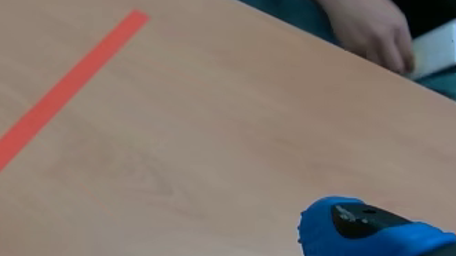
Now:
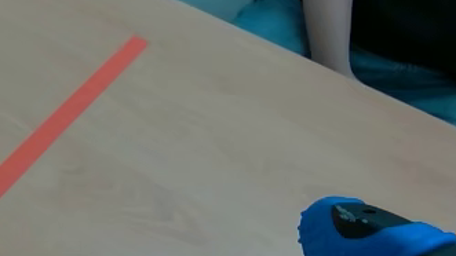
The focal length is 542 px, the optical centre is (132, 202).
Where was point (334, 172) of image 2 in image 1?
[335, 149]
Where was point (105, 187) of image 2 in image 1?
[105, 163]
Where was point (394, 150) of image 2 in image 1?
[396, 127]
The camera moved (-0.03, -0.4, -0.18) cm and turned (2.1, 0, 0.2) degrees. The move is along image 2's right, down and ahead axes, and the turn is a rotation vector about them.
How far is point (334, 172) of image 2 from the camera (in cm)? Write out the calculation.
In image 1: (335, 149)
Lens distortion: small
With the camera's turn undone = (335, 149) rotated by (-2.1, 0, -0.2) degrees = (334, 168)
Shift in y = 168 - 172 = -4 px, too small to triangulate
Depth: about 49.2 cm
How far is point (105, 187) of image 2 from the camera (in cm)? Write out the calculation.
In image 1: (105, 163)
Lens distortion: small
With the camera's turn undone = (105, 163) rotated by (-2.1, 0, -0.2) degrees = (105, 183)
Shift in y = 183 - 187 = -4 px, too small to triangulate
Depth: about 43.7 cm
